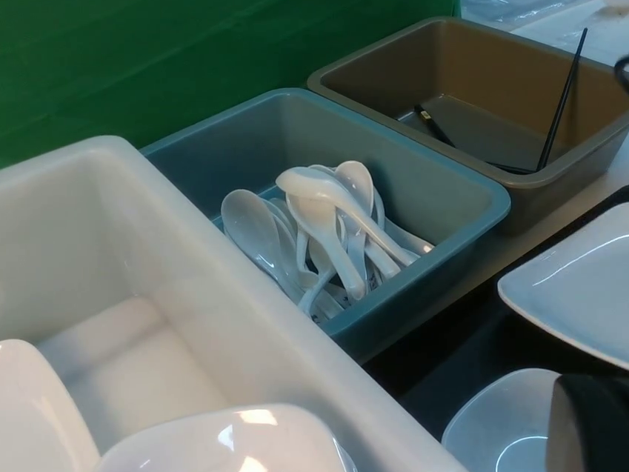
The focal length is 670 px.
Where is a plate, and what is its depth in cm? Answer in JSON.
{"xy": [604, 290], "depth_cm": 57.1}
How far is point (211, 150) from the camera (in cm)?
68.4
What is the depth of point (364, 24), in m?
0.786
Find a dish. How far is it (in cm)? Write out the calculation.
Location: (255, 455)
Opposite edges: (105, 454), (346, 454)
Size in pixels = 346 − 105 = 241 px
Real size ≈ 11.5 cm
Distance from the camera = focal length × real size / size in pixels = 670 × 11.5 / 241 = 32.0 cm
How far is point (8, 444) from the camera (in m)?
0.483
